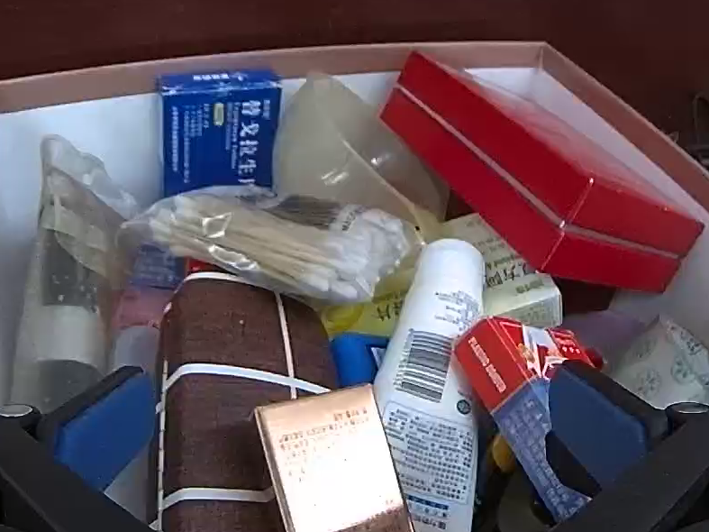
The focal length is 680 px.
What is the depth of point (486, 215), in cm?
27.1
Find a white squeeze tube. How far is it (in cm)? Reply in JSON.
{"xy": [420, 389], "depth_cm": 20.8}
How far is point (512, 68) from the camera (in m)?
0.370
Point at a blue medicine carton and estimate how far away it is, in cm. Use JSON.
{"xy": [220, 117], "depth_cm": 30.0}
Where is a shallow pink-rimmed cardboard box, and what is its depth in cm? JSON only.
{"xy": [104, 109], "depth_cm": 28.7}
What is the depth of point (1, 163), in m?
0.258
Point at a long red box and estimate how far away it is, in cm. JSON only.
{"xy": [560, 198], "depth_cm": 24.3}
